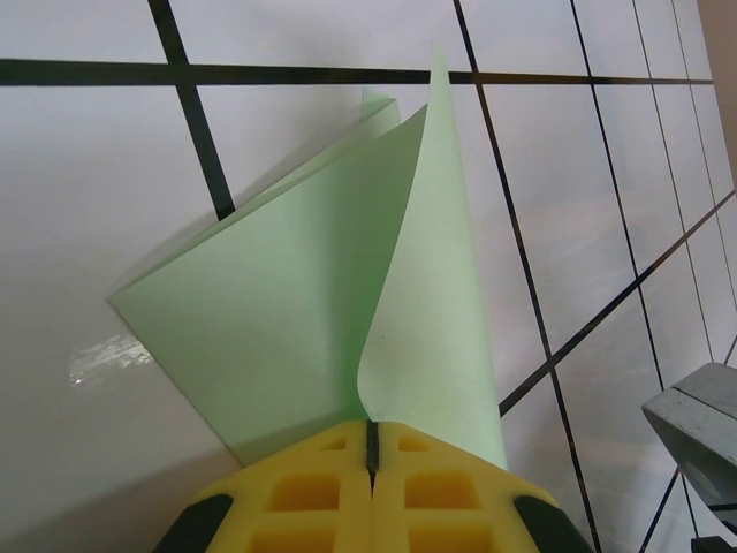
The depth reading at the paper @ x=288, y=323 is 9.1 cm.
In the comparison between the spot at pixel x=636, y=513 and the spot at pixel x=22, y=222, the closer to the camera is the spot at pixel x=22, y=222.
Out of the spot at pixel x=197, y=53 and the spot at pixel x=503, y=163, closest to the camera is the spot at pixel x=197, y=53.
